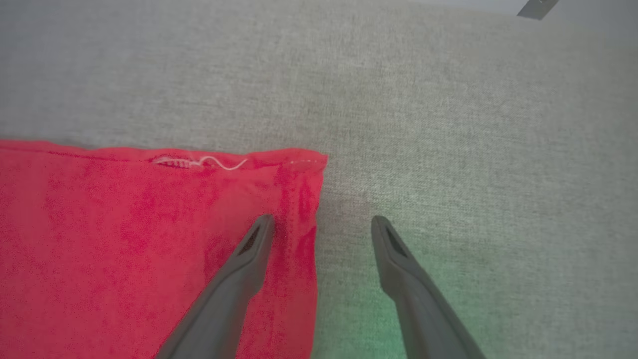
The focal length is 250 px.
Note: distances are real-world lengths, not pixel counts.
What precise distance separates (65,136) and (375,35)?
182mm

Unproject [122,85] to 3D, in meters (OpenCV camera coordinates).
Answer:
(-0.108, -0.052, 0.132)

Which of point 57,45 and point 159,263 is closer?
point 159,263

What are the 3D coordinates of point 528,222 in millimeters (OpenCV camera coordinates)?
(101, 21, 115)

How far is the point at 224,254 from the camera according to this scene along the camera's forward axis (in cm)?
10.4

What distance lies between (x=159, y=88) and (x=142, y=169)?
49 mm

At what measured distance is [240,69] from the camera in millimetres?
138

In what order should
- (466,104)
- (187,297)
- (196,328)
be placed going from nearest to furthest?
(196,328), (187,297), (466,104)

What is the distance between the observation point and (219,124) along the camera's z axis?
12.6cm

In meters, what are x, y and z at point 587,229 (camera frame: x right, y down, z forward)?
(0.135, 0.025, 0.115)

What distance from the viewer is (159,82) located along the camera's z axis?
13.3cm

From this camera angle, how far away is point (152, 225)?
4.18 inches

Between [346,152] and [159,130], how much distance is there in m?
0.10

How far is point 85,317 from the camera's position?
3.74 inches

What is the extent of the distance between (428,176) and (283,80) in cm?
9.2

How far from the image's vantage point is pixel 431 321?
0.06 metres

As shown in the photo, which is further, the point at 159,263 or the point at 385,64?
the point at 385,64

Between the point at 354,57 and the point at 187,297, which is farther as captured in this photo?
the point at 354,57

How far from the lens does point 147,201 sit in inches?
4.30

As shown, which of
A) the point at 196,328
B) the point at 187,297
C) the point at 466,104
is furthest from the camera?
the point at 466,104

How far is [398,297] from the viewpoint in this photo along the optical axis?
0.08 metres

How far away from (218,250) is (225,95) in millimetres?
80
